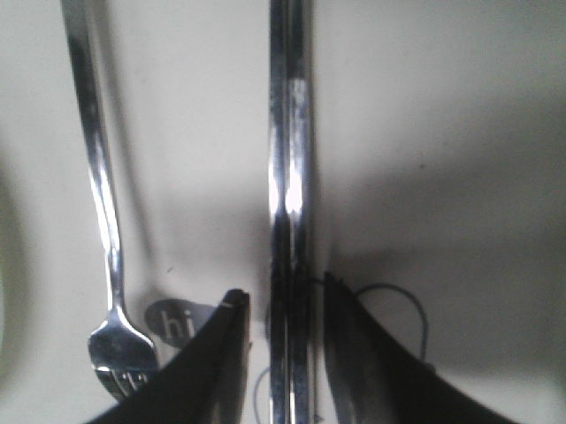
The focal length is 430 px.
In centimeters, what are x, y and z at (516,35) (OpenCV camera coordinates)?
(5.3, -3.7, 9.9)

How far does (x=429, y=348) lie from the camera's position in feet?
0.41

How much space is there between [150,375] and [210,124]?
3.06 inches

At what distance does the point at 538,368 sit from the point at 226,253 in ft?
0.30

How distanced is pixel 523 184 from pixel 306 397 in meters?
0.09

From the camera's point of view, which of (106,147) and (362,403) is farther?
(106,147)

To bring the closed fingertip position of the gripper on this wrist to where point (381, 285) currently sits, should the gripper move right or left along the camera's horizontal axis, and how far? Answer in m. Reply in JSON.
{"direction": "right", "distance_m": 0.025}

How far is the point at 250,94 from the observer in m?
0.12

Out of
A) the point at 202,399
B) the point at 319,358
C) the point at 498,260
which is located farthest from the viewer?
the point at 319,358

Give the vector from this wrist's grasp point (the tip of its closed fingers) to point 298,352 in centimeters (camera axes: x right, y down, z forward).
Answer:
(0.2, 1.3, 1.3)

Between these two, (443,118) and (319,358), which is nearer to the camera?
(443,118)

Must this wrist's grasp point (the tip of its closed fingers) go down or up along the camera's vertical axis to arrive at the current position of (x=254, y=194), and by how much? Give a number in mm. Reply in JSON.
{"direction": "up", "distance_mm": 34}

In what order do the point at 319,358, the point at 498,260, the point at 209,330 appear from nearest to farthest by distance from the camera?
the point at 209,330
the point at 498,260
the point at 319,358

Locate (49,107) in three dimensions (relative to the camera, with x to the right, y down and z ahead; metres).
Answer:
(-0.070, -0.029, 0.133)

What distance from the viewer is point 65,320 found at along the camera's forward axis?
15.4 centimetres

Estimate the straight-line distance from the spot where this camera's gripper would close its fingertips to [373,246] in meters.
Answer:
0.03

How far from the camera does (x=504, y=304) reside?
0.12 meters

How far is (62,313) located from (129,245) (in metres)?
0.04

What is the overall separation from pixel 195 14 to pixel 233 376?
90 millimetres

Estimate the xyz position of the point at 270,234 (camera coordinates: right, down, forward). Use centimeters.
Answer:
(-0.3, 0.9, 12.5)

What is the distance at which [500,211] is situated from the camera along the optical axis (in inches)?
4.32

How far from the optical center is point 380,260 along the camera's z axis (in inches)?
4.75

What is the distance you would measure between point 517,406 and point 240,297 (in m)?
0.08

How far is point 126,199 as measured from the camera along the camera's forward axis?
0.14m

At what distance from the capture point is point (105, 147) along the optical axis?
13.0 cm

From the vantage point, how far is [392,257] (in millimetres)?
120

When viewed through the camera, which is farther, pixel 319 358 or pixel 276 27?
pixel 319 358
